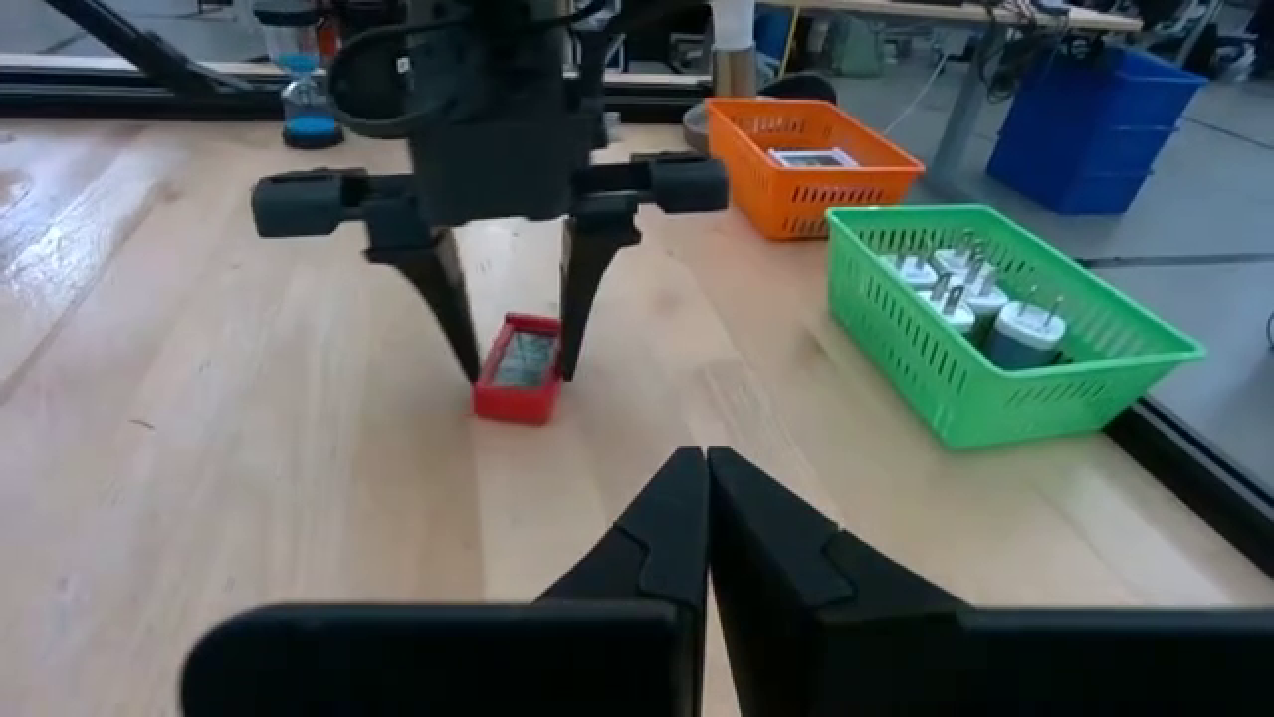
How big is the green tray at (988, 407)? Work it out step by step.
Actual size ~ 16.1 cm
Edge pixels: (830, 234), (1111, 419)
Apparent size = sqrt((1111 - 830)**2 + (419 - 234)**2) = 336 px
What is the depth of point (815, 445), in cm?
29.4
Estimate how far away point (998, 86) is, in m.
2.95
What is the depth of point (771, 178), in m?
0.42
